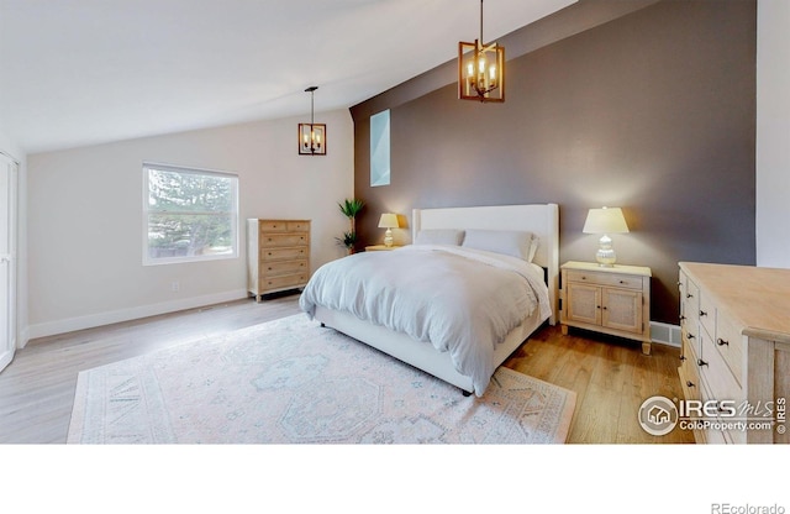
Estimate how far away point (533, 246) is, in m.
3.23
